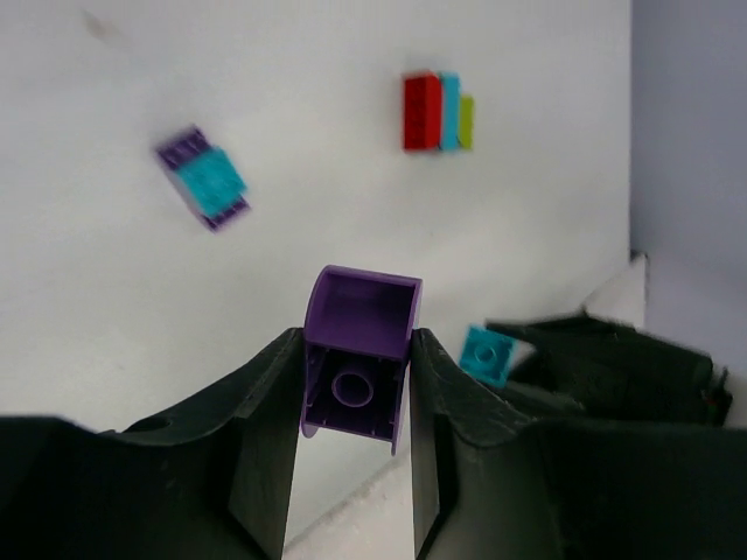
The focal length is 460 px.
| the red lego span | 6.1 cm. |
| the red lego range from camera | 37.5 cm. |
